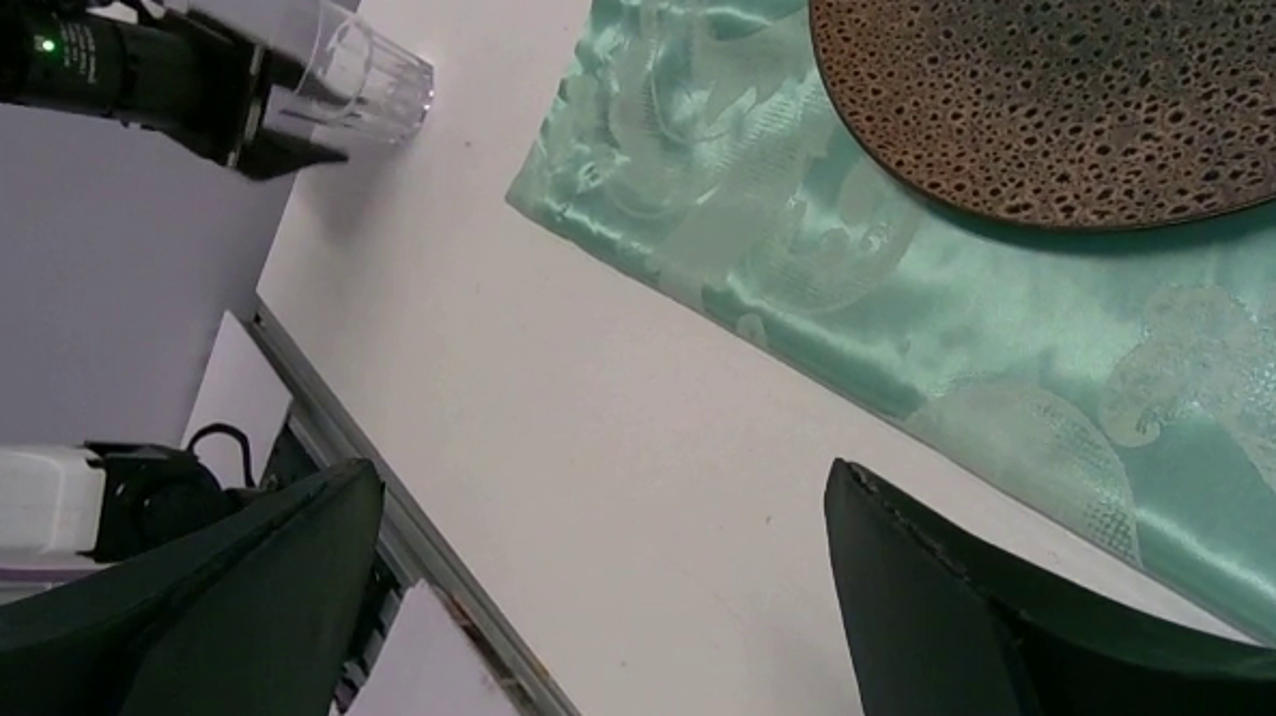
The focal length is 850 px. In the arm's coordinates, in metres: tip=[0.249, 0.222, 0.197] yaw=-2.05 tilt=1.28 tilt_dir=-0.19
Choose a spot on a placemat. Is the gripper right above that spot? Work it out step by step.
Placemat: at (1126, 381)
Going straight down, the gripper lands at: (996, 544)
Error right in the picture ≈ 0.046 m
Error up in the picture ≈ 0.046 m
Picture right, in the arm's axes = (cos(yaw), sin(yaw)) = (cos(-2.05), sin(-2.05)) = (-0.461, -0.887)
Picture up, in the arm's axes = (-sin(yaw), cos(yaw)) = (0.887, -0.461)
Move = error right × picture right + error up × picture up = 0.046 × (-0.461, -0.887) + 0.046 × (0.887, -0.461) = (0.020, -0.062) m
Target = tip + move = (0.249, 0.222) + (0.020, -0.062) = (0.269, 0.160) m
Length of the move = √(0.020² + (-0.062)²) = 0.065 m
Lined up (within 0.02 m)? 0.065 ≥ 0.02, so no
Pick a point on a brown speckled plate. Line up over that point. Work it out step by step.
Brown speckled plate: at (1064, 39)
Going straight down, the gripper lands at: (996, 544)
Error right in the picture ≈ 0.046 m
Error up in the picture ≈ 0.164 m
Picture right, in the arm's axes = (cos(yaw), sin(yaw)) = (cos(-2.05), sin(-2.05)) = (-0.461, -0.887)
Picture up, in the arm's axes = (-sin(yaw), cos(yaw)) = (0.887, -0.461)
Move = error right × picture right + error up × picture up = 0.046 × (-0.461, -0.887) + 0.164 × (0.887, -0.461) = (0.124, -0.116) m
Target = tip + move = (0.249, 0.222) + (0.124, -0.116) = (0.373, 0.106) m
Length of the move = √(0.124² + (-0.116)²) = 0.170 m
Lined up before the move (within 0.02 m)? 0.170 ≥ 0.02, so no
